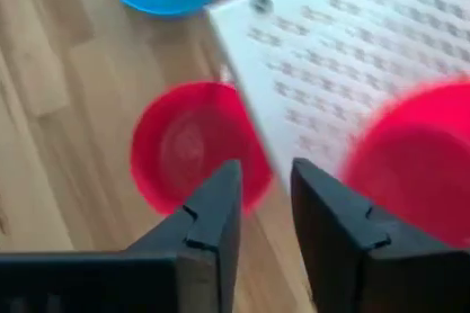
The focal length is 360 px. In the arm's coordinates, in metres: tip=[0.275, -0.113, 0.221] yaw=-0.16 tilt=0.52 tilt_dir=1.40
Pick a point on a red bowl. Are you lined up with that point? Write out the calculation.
Red bowl: pixel (463, 161)
Where the gripper would land: (243, 171)
Gap right in the image ≈ 0.106 m
Gap up in the image ≈ 0.005 m
Image right, in the arm's axes = (cos(yaw), sin(yaw)) = (cos(-0.16), sin(-0.16)) = (0.987, -0.159)
Image up, in the arm's axes = (-sin(yaw), cos(yaw)) = (0.159, 0.987)
Move = gap right × image right + gap up × image up = 0.106 × (0.987, -0.159) + 0.005 × (0.159, 0.987) = (0.105, -0.012) m
Goal = tip + move = (0.275, -0.113) + (0.105, -0.012) = (0.380, -0.125) m
Length of the move = √(0.105² + (-0.012)²) = 0.106 m
Lined up (within 0.02 m)? 0.106 ≥ 0.02, so no
